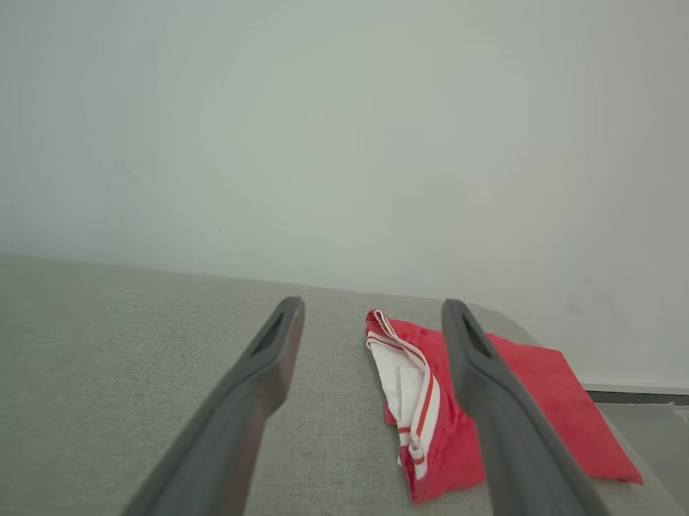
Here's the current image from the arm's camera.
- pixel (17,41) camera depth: 53.0 centimetres
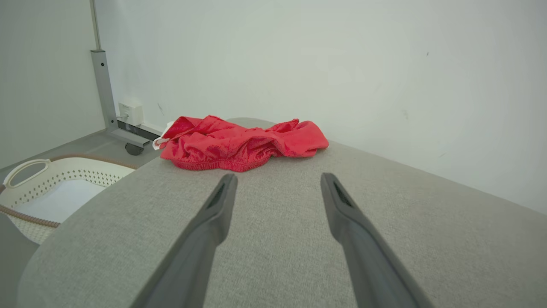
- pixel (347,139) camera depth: 71.3 centimetres
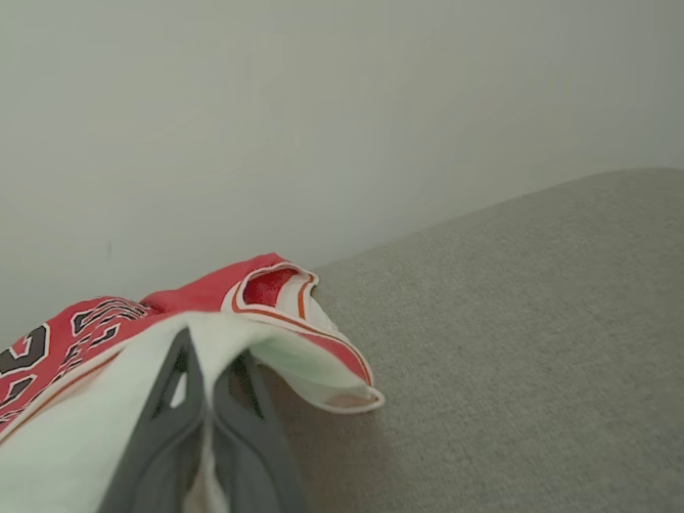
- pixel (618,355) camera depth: 24.9 centimetres
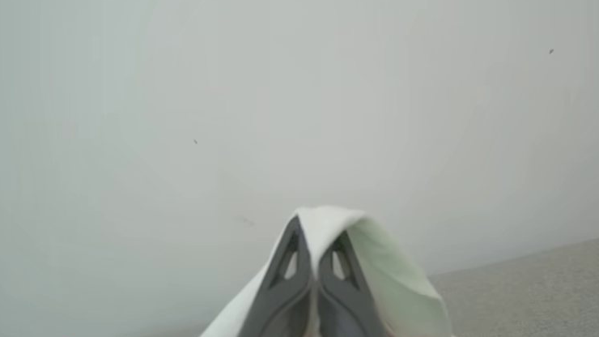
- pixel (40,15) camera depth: 70.4 centimetres
